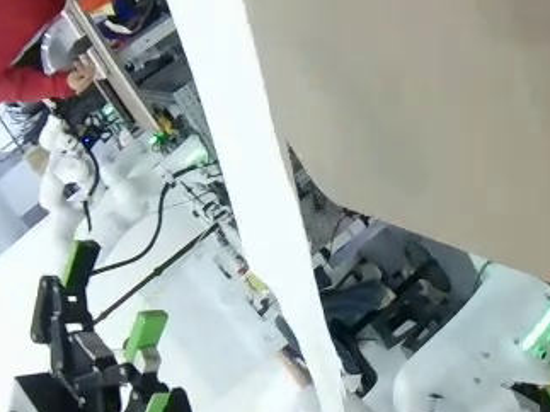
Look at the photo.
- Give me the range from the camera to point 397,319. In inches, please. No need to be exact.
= 145
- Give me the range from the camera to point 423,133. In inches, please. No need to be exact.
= 20
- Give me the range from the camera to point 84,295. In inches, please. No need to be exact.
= 19
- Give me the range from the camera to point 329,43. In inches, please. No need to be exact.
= 21
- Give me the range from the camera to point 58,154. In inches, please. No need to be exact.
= 110
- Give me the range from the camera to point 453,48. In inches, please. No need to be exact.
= 15
